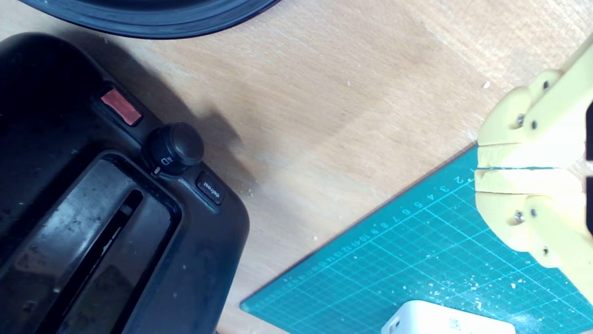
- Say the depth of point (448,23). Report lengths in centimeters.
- 21.5 centimeters
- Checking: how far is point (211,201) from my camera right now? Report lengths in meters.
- 0.284 meters
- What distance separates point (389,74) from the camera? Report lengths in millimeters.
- 244 millimeters
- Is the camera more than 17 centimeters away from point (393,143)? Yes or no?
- yes
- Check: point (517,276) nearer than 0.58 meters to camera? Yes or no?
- yes
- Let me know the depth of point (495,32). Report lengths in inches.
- 8.3 inches
